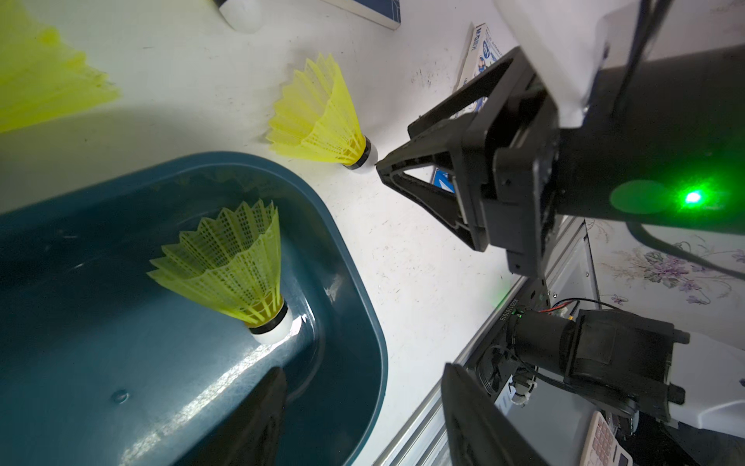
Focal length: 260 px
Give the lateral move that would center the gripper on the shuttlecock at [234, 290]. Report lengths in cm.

6.4 cm to the left.

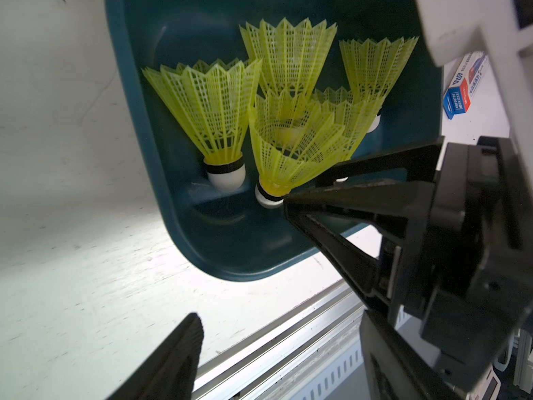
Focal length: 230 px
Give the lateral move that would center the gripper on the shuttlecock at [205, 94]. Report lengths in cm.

4.2 cm to the left.

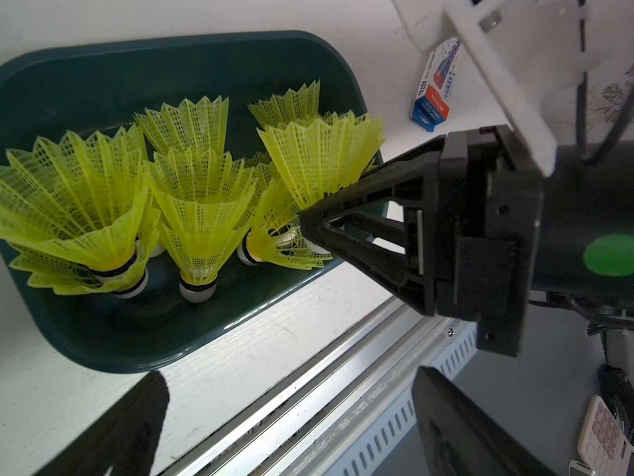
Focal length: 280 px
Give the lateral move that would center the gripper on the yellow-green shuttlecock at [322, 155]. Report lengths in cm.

1.6 cm to the right.

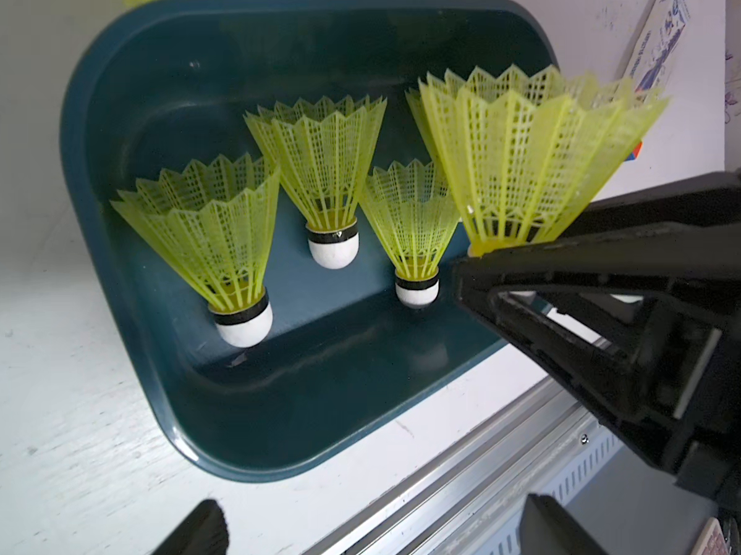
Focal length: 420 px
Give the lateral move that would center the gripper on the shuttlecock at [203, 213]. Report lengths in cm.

6.1 cm to the left.

